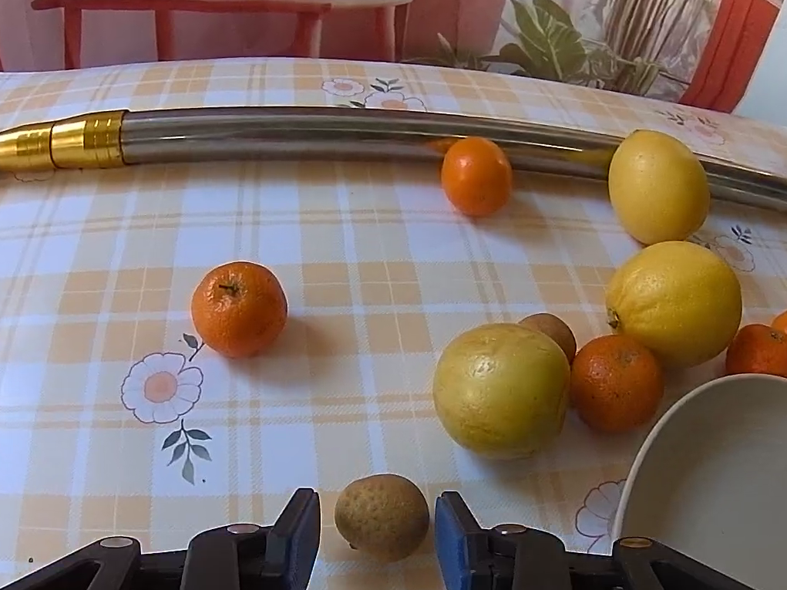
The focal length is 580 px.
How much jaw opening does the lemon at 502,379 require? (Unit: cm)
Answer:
4.4 centimetres
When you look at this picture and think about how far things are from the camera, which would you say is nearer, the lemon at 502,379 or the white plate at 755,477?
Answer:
The lemon
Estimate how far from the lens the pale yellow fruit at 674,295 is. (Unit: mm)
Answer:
202 millimetres
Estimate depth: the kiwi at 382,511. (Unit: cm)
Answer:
15.9 centimetres
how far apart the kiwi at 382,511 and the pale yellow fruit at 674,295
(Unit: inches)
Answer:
5.5 inches
